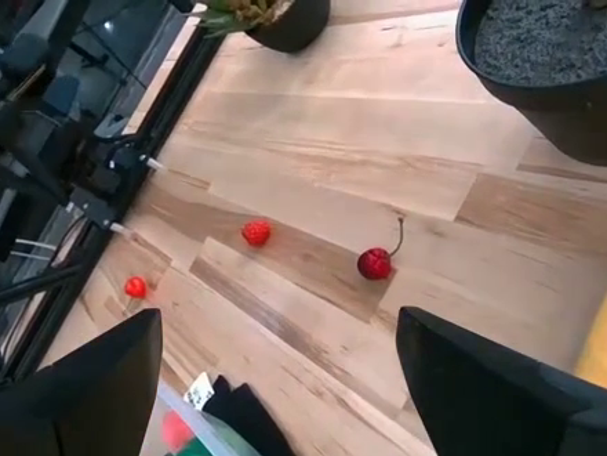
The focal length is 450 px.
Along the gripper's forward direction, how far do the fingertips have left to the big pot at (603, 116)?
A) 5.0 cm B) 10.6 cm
B

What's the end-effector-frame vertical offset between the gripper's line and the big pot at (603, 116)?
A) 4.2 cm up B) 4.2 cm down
A

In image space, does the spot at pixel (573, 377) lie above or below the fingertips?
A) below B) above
A

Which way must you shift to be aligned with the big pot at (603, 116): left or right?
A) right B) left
A

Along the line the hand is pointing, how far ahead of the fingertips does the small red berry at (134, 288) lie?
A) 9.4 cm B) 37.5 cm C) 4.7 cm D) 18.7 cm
B

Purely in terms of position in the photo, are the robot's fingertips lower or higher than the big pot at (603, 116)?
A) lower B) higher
A

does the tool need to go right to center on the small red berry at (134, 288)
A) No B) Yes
A

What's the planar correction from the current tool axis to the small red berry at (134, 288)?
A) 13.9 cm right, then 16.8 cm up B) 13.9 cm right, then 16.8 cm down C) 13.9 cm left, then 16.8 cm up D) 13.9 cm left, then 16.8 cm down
D

